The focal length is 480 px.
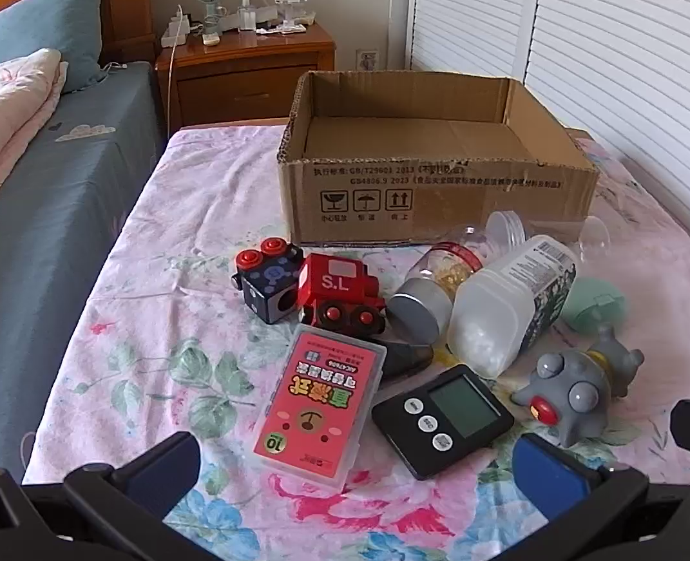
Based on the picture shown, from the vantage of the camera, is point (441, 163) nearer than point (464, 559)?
No

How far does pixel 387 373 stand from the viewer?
275 mm

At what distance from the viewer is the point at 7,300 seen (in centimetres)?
46.4

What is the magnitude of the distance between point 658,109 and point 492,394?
1.820 ft

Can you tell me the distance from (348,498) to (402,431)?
0.047 metres

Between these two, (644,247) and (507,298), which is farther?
(644,247)

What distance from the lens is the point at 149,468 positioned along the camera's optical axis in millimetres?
104

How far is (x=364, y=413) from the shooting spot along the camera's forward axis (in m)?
0.247

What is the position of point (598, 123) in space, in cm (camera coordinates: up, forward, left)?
(27.0, 68.7, -41.5)

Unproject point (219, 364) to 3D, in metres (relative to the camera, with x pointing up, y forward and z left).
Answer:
(-0.053, 0.295, 0.080)

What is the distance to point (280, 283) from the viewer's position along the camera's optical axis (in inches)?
12.25

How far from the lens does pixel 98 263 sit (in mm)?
648

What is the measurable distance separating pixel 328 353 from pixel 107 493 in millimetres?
193

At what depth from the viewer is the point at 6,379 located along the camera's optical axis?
0.380 m

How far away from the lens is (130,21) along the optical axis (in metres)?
1.132

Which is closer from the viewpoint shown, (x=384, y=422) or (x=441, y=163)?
(x=384, y=422)

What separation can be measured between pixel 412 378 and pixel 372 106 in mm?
372

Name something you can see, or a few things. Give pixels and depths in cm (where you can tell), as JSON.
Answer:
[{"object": "red toy train", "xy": [341, 294], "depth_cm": 28.9}, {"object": "dark cube toy", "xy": [267, 284], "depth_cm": 31.1}, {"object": "small clear jar", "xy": [428, 290]}, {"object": "empty cardboard box", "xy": [428, 194], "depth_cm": 35.2}, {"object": "grey rubber toy", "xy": [576, 387], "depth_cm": 23.2}, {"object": "white medical bottle", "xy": [511, 303], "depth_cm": 24.8}]
